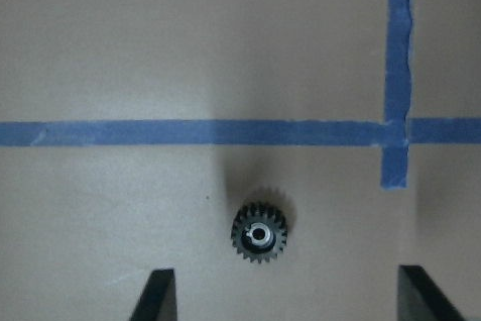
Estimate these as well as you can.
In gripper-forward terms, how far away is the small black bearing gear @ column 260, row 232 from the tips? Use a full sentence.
In the pointing direction, the distance still to close between the jaws and the small black bearing gear @ column 260, row 232 is 2.3 centimeters.
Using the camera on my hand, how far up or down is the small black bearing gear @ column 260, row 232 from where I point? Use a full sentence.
Looking through the wrist camera, the vertical separation between the gripper's forward line and the small black bearing gear @ column 260, row 232 is 1.2 centimeters up.
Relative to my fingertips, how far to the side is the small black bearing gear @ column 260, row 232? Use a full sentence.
To line the gripper up with the small black bearing gear @ column 260, row 232, it needs to move 0.8 centimeters left.
